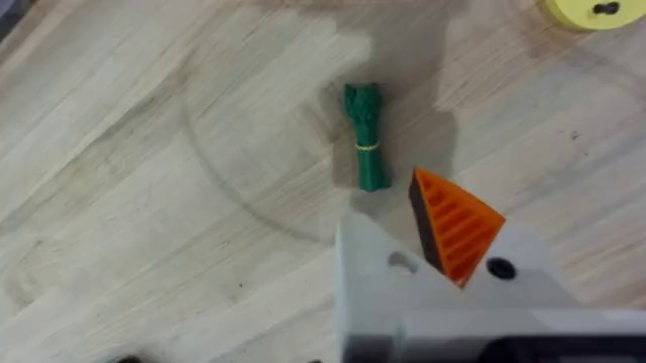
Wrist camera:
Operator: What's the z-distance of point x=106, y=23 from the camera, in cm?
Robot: 34.5 centimetres
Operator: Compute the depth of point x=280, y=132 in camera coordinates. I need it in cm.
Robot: 35.5 centimetres
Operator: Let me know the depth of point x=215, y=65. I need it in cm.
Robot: 34.6 centimetres
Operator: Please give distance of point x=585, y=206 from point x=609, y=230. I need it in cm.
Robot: 3.4 centimetres
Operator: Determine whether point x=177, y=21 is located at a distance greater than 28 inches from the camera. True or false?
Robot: False
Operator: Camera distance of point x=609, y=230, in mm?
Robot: 347 millimetres
